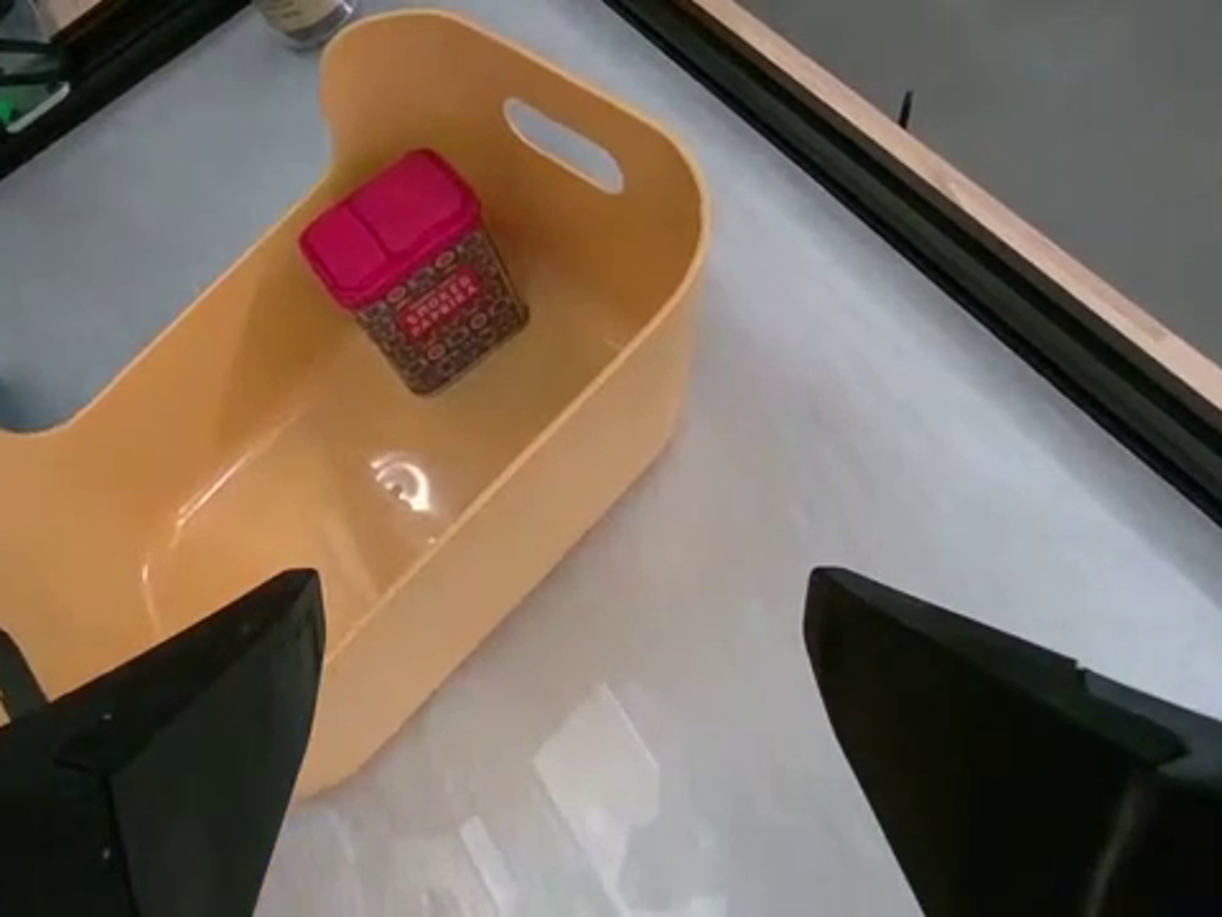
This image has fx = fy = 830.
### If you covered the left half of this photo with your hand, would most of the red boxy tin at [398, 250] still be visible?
no

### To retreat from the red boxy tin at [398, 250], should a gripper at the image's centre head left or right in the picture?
right

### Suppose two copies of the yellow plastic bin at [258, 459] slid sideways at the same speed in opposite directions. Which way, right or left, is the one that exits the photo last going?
right

